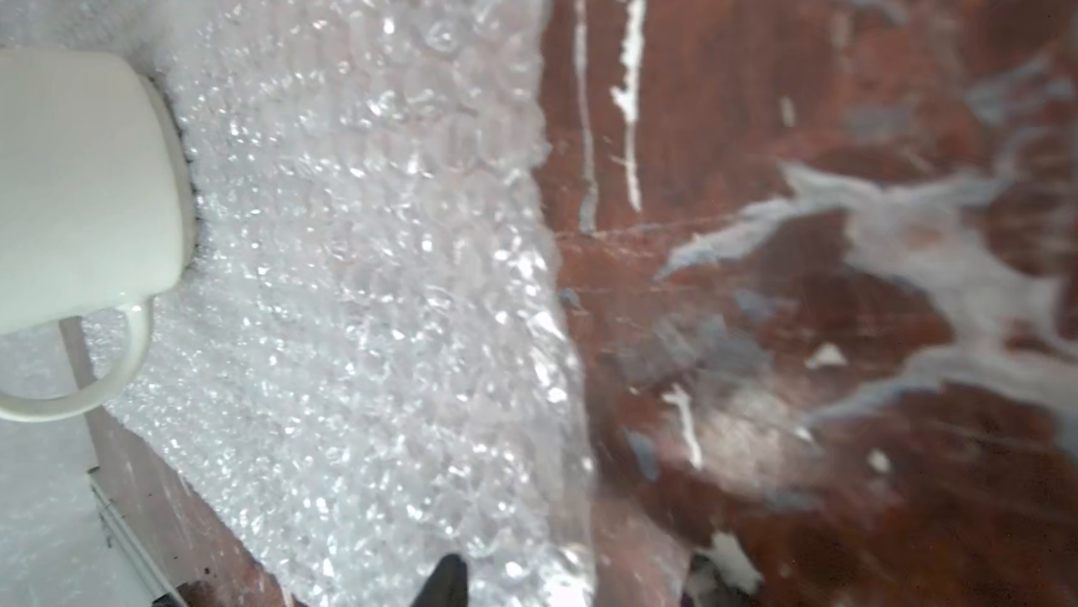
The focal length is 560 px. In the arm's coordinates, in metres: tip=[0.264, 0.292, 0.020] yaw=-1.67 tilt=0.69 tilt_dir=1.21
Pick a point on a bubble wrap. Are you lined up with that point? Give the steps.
Bubble wrap: at (353, 185)
Spot straight below the gripper: (618, 531)
Error right in the picture ≈ -0.073 m
Error up in the picture ≈ 0.052 m
Picture right, in the arm's axes = (cos(yaw), sin(yaw)) = (cos(-1.67), sin(-1.67)) = (-0.099, -0.995)
Picture up, in the arm's axes = (-sin(yaw), cos(yaw)) = (0.995, -0.099)
Move = error right × picture right + error up × picture up = -0.073 × (-0.099, -0.995) + 0.052 × (0.995, -0.099) = (0.059, 0.067) m
Goal = tip + move = (0.264, 0.292) + (0.059, 0.067) = (0.323, 0.359) m
Length of the move = √(0.059² + 0.067²) = 0.089 m
Lined up (within 0.02 m)? 0.089 ≥ 0.02, so no
